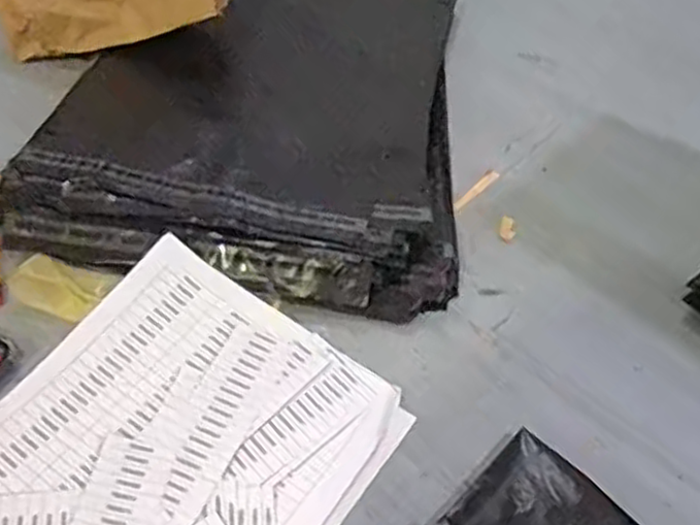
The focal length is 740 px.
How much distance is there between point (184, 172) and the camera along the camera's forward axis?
56.4 cm

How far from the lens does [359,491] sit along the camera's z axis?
451 mm

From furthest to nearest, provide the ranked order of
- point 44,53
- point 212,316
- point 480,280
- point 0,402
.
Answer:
1. point 44,53
2. point 480,280
3. point 212,316
4. point 0,402

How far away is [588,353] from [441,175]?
192 mm

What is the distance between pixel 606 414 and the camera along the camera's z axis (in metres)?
0.512

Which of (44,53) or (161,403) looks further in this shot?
(44,53)

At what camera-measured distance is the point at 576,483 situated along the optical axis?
1.501 ft

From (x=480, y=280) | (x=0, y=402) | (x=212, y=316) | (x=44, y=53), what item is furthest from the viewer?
(x=44, y=53)

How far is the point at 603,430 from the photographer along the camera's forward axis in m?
0.502

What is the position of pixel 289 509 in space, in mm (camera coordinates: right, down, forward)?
(-37, 145, 437)

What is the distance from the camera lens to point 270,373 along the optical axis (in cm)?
49.3

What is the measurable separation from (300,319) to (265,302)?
2.8 cm

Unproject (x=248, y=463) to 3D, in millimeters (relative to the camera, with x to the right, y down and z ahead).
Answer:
(-63, 123, 453)

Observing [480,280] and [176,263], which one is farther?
[480,280]

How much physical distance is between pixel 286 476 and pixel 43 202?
0.284m

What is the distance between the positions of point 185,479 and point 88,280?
171mm

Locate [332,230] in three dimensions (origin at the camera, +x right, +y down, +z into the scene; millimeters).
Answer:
(-14, -23, 538)

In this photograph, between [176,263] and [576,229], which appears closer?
[176,263]

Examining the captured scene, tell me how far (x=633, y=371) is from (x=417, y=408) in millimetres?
162

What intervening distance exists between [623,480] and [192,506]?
26.6cm

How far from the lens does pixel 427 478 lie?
1.523 ft

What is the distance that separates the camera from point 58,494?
0.423m

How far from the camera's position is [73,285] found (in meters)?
0.518
